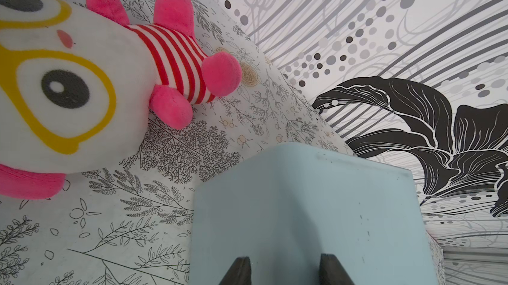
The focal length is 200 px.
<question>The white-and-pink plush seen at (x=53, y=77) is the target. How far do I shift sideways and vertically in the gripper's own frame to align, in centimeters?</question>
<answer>Left: 13.7cm; up: 7.0cm.</answer>
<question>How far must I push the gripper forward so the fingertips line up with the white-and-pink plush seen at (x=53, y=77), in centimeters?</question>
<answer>6.4cm.</answer>
